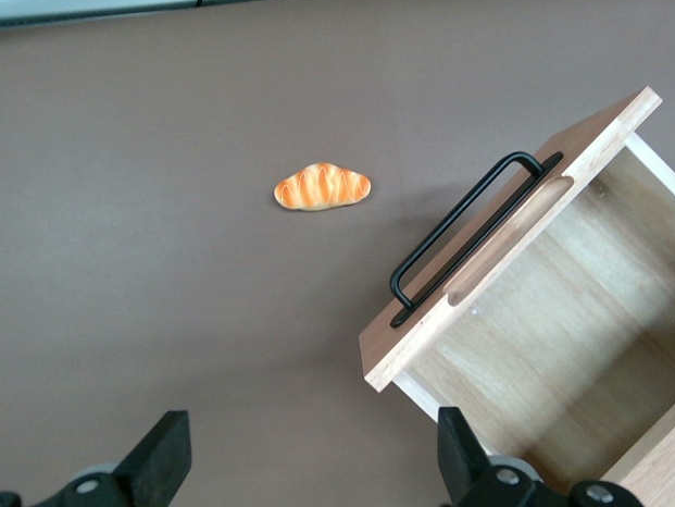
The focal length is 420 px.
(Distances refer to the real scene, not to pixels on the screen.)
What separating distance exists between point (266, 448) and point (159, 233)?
1.171 feet

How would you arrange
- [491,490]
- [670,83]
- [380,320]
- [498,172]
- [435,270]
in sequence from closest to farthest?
[491,490] → [498,172] → [435,270] → [380,320] → [670,83]

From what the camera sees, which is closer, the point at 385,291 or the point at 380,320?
the point at 380,320

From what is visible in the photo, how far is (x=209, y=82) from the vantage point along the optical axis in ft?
2.003

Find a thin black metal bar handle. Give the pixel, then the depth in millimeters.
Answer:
(452,217), 353 millimeters

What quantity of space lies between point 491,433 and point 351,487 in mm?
303

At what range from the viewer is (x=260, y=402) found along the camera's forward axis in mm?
624

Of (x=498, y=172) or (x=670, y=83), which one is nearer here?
(x=498, y=172)

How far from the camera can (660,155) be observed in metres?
0.609

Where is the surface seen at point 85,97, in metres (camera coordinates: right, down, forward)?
(-0.364, -0.225, 0.613)

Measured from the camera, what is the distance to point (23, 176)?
2.020 feet

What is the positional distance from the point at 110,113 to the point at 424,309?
54.7cm

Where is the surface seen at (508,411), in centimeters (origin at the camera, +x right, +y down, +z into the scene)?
(17.1, 15.8, 41.5)

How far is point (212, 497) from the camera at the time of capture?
628mm

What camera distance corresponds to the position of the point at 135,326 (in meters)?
0.622

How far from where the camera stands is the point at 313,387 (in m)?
0.623

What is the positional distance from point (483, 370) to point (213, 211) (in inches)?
16.61

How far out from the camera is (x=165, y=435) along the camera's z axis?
0.421ft
